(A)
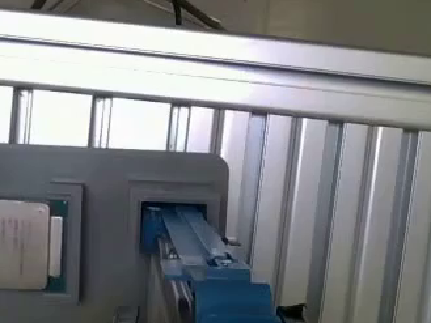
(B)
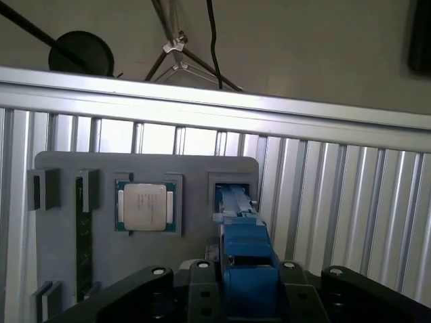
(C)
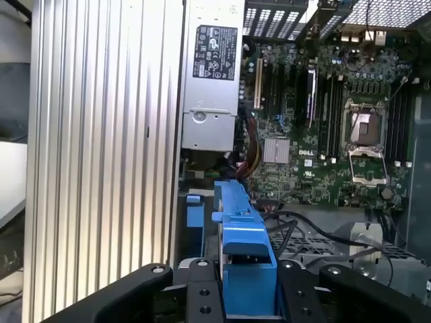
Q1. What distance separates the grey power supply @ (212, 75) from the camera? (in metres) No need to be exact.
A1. Around 0.33m.

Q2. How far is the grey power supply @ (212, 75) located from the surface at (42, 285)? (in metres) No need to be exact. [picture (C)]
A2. About 0.51m, straight-line.

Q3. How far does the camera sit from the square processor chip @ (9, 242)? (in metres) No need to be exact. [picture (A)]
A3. It's about 0.23m away.

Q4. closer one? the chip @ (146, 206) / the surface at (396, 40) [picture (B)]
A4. Pretty sure it's the chip @ (146, 206).

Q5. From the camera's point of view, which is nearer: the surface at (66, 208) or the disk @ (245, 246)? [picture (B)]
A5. The disk @ (245, 246), by the look of it.

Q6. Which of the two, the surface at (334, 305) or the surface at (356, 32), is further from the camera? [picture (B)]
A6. The more distant is the surface at (356, 32).

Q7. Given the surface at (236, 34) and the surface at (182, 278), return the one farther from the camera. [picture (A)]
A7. My answer is the surface at (236, 34).

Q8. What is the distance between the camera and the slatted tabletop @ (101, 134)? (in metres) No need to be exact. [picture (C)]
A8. The slatted tabletop @ (101, 134) sits about 0.51m away.

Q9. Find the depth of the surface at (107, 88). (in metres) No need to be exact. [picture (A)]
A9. That's 0.25m.

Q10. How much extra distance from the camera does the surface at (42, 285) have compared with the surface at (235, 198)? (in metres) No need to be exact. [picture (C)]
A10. The gap is 0.33m.

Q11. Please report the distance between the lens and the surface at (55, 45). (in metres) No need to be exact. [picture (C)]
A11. The depth is 0.50m.

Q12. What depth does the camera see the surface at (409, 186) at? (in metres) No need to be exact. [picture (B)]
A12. Its depth is about 0.27m.

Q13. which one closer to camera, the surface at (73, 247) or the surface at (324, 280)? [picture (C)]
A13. The surface at (324, 280) is nearer.

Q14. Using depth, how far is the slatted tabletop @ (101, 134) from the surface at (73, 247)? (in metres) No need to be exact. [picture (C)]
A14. Looks like 0.23m.

